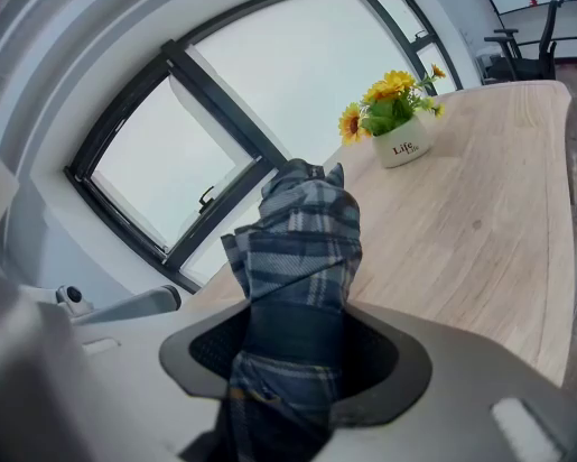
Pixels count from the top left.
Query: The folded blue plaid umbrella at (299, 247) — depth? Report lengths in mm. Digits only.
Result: 86
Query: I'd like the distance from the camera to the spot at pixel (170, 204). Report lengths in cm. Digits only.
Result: 86.5
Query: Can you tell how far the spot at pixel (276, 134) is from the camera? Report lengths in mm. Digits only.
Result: 905
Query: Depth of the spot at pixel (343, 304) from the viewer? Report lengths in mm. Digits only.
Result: 90
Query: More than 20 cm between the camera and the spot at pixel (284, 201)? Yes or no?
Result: No
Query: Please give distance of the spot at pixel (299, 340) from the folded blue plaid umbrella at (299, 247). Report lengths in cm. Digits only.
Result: 4.7
